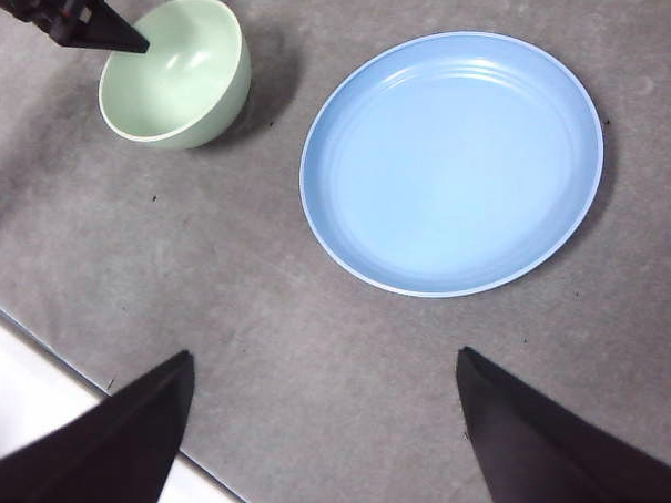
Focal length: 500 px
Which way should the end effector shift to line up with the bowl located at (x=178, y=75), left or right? Left, that's it.
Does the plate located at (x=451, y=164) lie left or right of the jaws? Confirmed: right.
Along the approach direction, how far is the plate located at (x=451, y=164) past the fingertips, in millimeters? Estimated 250 millimeters.
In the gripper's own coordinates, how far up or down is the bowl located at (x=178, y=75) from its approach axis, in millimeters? It's 51 millimeters up.
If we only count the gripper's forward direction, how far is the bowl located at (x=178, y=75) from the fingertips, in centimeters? About 37.5 centimeters, forward only.
